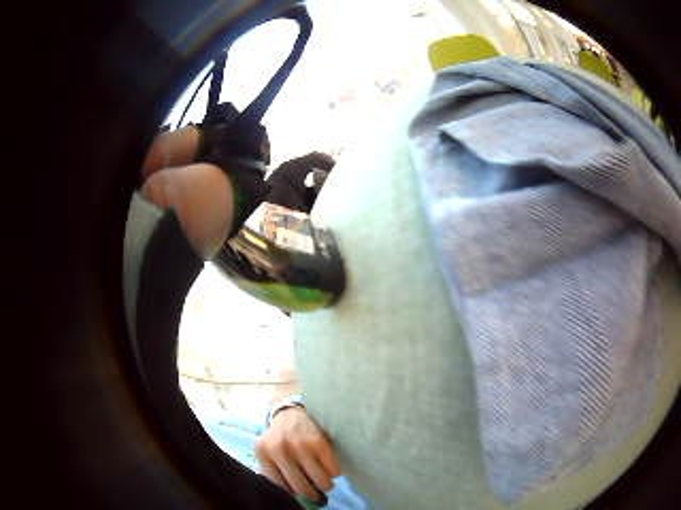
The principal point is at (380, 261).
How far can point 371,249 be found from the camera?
11.7 cm

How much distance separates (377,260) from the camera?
0.109 meters

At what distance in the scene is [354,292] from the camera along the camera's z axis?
0.122 metres
